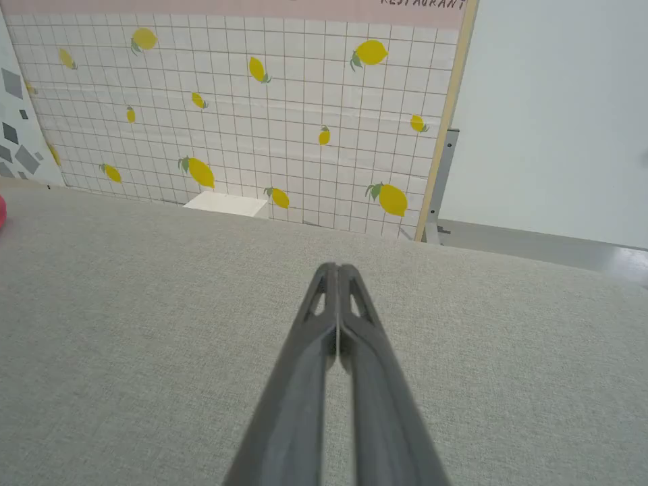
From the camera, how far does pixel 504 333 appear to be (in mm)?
310

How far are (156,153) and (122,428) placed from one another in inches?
38.08

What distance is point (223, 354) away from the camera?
274 millimetres

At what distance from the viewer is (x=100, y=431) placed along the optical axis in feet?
0.727

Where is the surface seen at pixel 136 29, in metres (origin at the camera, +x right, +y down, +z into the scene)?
(-0.478, -0.548, 0.836)

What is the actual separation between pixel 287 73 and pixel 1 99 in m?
0.984

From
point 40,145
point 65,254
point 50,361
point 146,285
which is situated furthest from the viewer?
point 40,145

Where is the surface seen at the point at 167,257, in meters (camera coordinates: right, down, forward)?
(-0.179, 0.016, 0.383)

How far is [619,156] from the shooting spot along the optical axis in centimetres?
88.2

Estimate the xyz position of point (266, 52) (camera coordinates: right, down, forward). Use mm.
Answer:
(-136, -460, 799)

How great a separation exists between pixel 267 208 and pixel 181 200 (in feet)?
0.983

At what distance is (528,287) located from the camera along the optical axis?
14.84 inches

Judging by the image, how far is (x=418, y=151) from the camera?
0.834 meters

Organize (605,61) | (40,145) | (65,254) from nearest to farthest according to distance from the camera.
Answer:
(65,254)
(605,61)
(40,145)

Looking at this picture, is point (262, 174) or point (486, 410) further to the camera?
point (262, 174)

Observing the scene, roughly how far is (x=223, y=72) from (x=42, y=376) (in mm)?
805

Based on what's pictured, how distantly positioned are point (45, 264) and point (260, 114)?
2.134 ft

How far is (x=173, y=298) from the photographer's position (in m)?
0.325

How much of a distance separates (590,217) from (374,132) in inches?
28.26

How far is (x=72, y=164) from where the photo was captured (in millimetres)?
1119

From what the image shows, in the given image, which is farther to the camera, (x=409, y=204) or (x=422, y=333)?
(x=409, y=204)

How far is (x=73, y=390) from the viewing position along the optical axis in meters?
0.243

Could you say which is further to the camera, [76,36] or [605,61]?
[76,36]
